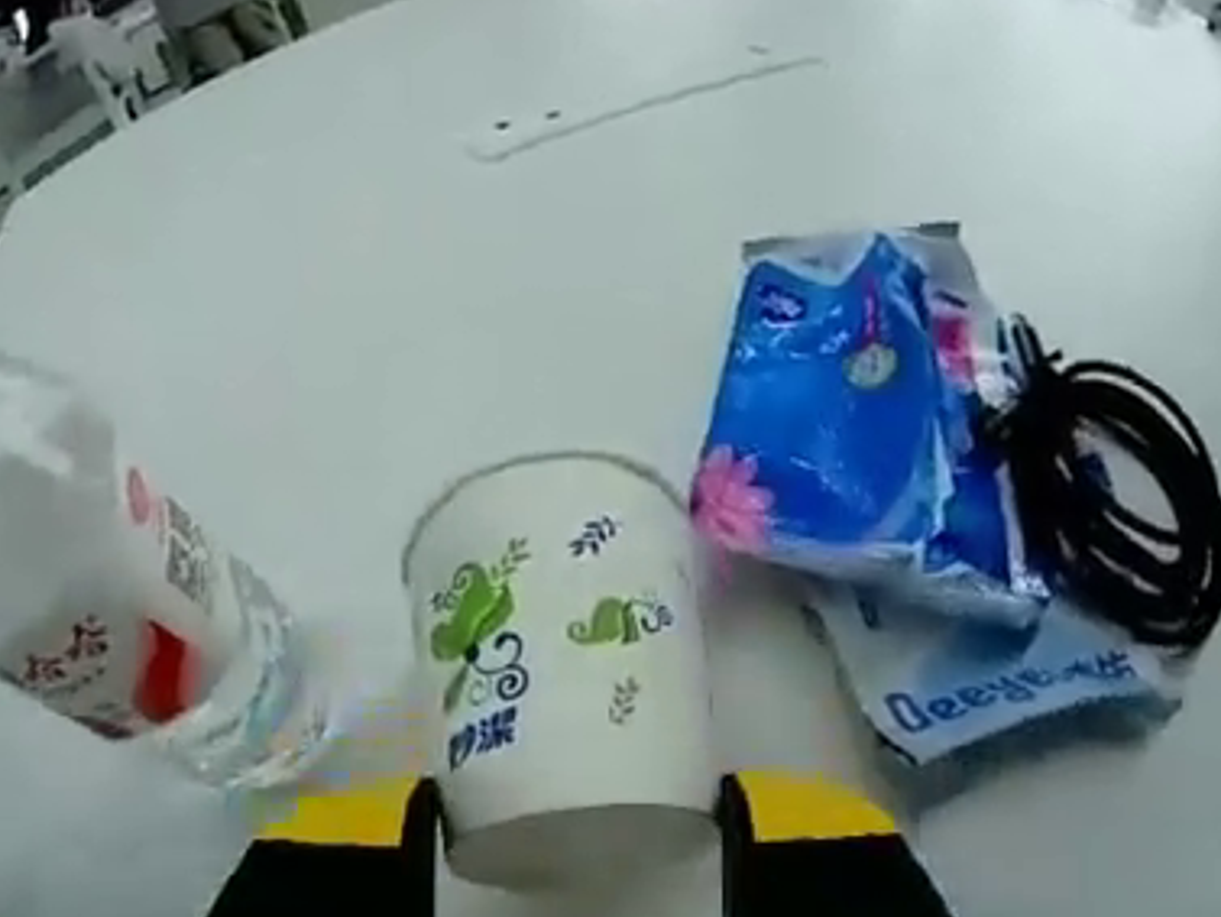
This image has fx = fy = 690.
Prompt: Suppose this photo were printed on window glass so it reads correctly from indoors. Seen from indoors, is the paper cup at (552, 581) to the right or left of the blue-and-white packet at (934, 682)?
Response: left

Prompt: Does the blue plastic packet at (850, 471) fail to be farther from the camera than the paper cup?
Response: no

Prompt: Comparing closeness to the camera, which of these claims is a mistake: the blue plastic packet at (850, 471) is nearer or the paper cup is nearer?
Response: the blue plastic packet is nearer

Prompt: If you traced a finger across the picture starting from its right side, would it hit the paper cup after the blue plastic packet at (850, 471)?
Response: yes

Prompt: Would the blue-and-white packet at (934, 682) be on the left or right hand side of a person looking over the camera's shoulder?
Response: right

